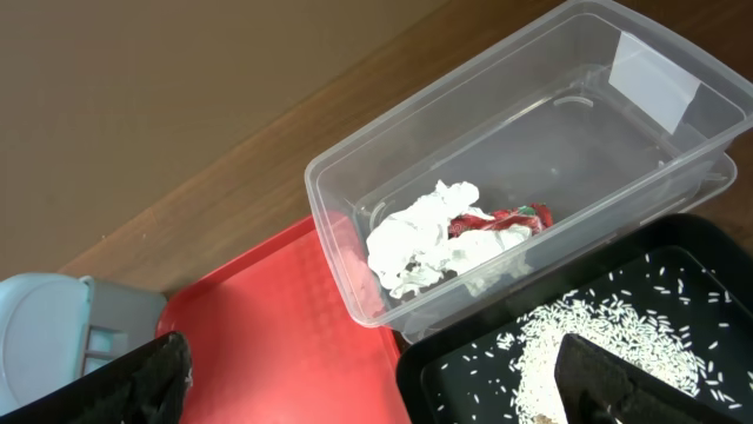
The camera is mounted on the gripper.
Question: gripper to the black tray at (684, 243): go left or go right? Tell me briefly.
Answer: To line up with the black tray at (684, 243), the gripper must shift right.

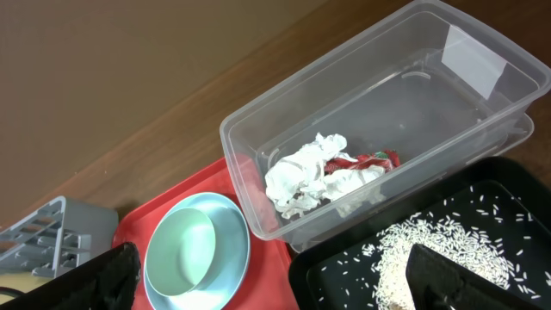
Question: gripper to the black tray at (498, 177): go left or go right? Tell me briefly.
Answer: To line up with the black tray at (498, 177), the gripper must shift right.

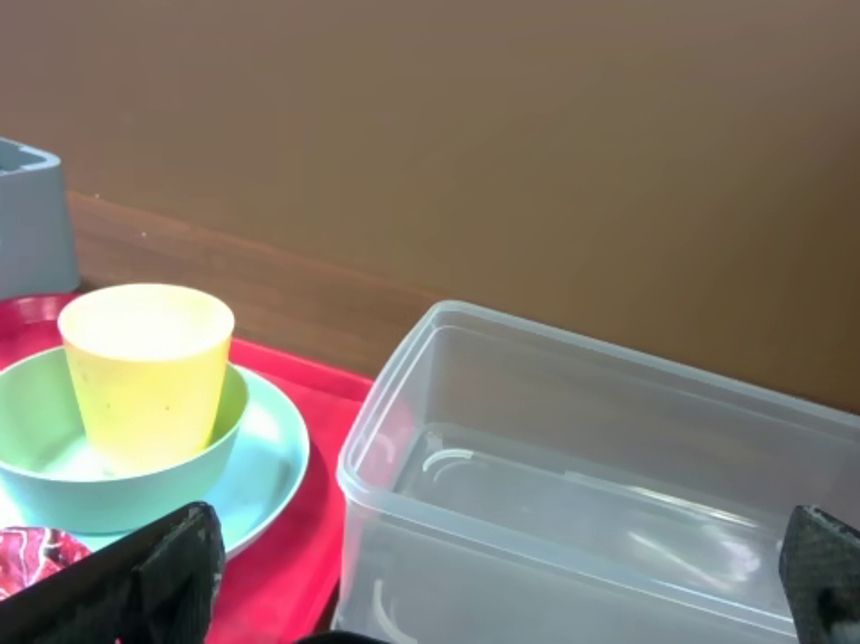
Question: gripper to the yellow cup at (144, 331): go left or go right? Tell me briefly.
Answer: To line up with the yellow cup at (144, 331), the gripper must shift left.

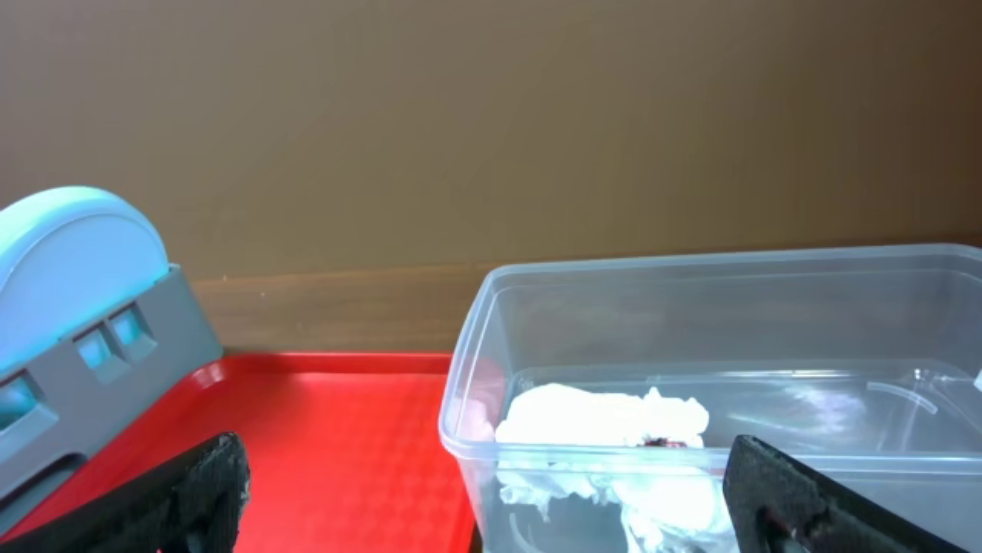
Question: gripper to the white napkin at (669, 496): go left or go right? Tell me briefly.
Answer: To line up with the white napkin at (669, 496), the gripper must shift right.

